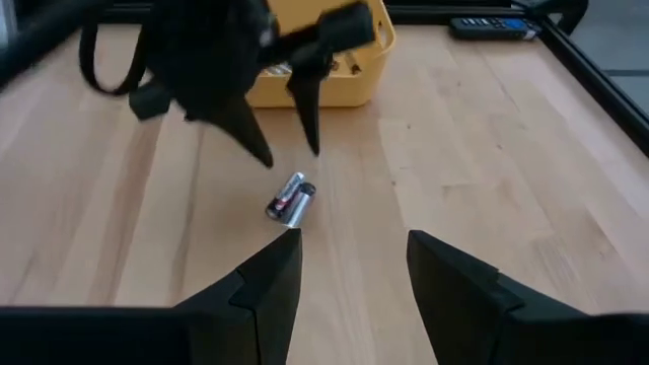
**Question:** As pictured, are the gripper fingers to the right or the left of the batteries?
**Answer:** right

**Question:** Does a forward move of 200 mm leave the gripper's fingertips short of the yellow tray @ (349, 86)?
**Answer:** yes

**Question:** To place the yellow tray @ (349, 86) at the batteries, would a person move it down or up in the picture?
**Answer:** down

